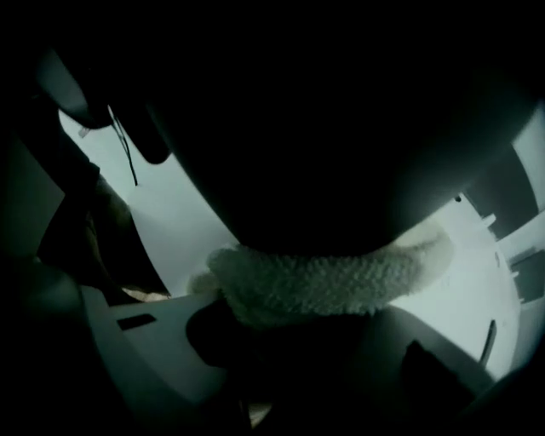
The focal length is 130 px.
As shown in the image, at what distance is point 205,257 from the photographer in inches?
4.95

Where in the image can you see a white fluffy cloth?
[333, 286]

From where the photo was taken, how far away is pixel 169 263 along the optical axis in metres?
0.121

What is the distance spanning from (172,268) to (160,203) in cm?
11.4

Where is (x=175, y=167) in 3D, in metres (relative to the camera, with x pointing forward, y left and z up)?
(0.208, 0.194, 0.100)

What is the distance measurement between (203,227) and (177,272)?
6.0 centimetres

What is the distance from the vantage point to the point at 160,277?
0.111 m

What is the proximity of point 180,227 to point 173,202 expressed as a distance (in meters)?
0.053

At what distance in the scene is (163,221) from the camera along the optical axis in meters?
0.148

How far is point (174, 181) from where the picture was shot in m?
0.186

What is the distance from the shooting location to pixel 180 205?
16.0 cm

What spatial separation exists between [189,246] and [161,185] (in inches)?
5.92

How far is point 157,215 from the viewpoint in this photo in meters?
0.154

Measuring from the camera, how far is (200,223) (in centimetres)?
14.5

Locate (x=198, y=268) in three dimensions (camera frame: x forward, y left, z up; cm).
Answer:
(12.0, 8.0, -5.4)
